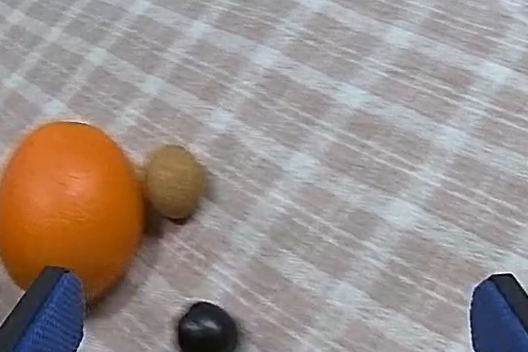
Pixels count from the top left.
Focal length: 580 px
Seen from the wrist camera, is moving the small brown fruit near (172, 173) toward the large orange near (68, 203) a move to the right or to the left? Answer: Left
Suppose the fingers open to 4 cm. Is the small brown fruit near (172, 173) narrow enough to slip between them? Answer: Yep
